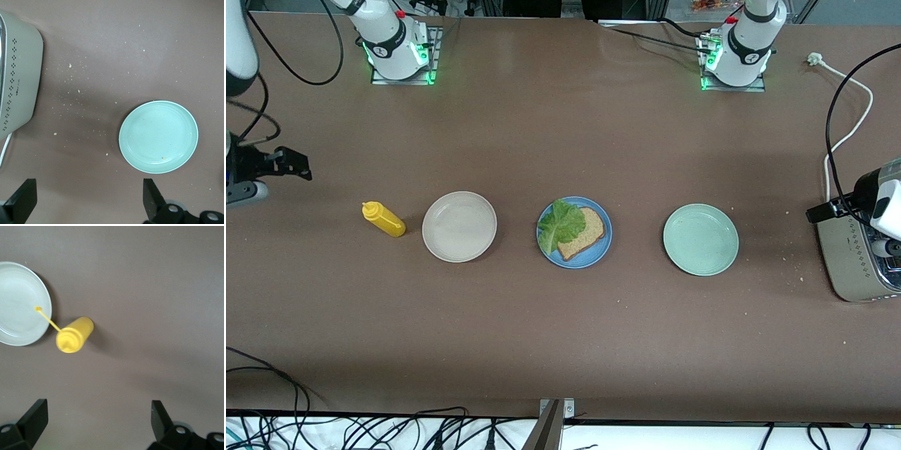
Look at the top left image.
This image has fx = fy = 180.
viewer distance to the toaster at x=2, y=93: 28.5 cm.
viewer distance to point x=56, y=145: 49.1 cm.
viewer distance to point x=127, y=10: 41.2 cm.
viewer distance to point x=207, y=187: 52.4 cm.
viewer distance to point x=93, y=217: 55.0 cm.
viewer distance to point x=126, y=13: 41.4 cm.
